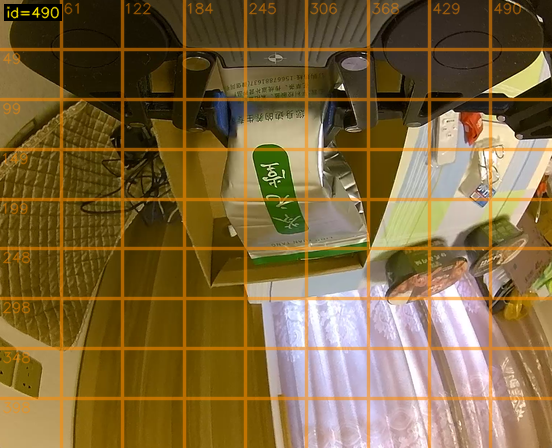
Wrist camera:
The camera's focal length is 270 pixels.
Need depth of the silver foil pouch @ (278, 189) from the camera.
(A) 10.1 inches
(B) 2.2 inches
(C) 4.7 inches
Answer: (C)
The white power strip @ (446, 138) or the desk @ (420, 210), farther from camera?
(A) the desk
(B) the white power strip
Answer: (A)
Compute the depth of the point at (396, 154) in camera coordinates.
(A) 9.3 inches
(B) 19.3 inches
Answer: (A)
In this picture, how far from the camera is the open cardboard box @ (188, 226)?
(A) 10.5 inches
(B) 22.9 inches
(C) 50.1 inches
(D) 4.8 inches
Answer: (A)
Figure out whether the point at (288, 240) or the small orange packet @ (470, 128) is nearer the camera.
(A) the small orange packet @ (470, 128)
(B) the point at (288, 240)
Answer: (B)
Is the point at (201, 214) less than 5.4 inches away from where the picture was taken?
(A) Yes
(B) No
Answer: (B)
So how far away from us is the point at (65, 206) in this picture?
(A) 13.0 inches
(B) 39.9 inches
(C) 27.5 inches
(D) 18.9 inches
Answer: (D)
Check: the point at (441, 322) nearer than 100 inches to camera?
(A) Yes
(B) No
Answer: (A)
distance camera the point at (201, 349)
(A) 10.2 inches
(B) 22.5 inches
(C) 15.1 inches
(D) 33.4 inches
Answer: (B)
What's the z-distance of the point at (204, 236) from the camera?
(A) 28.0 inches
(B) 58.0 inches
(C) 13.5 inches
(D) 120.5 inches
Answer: (C)
